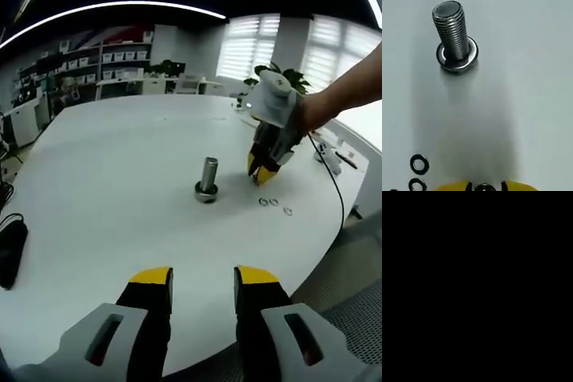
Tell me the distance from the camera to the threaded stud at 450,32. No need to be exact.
About 4 inches.
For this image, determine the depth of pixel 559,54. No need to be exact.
About 6 inches.
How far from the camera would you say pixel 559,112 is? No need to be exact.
About 5 inches.
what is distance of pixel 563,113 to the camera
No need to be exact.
About 5 inches.
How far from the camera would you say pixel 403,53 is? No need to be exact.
About 6 inches.
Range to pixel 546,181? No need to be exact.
About 4 inches.
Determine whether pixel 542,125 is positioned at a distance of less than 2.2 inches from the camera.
Nope.
